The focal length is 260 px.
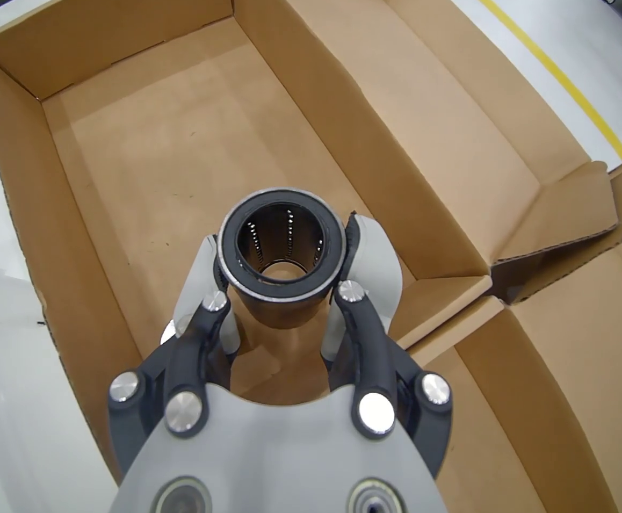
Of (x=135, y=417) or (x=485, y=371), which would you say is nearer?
(x=135, y=417)

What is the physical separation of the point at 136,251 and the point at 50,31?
18.8cm

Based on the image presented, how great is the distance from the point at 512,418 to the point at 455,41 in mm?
373

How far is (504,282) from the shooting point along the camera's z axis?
14.3 cm

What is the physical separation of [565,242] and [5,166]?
12.26 inches

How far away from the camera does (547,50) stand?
118.4 cm

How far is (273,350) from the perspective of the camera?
0.186 meters

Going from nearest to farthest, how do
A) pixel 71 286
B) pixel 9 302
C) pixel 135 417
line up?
pixel 135 417
pixel 71 286
pixel 9 302

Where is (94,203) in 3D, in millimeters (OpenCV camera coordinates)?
(-174, -42, 185)

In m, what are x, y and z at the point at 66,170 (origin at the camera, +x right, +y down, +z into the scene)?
(-0.203, -0.070, 0.186)

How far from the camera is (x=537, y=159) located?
267 mm

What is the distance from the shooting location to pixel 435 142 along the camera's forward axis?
0.544 ft

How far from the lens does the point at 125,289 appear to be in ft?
0.587

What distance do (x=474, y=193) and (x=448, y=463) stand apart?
0.189 m

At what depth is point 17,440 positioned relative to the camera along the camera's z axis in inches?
6.13

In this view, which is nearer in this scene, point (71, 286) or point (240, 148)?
point (71, 286)

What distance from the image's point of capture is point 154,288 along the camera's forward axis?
0.596 ft

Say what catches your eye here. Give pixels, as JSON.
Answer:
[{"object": "black cylindrical bearing sleeve", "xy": [282, 262]}]
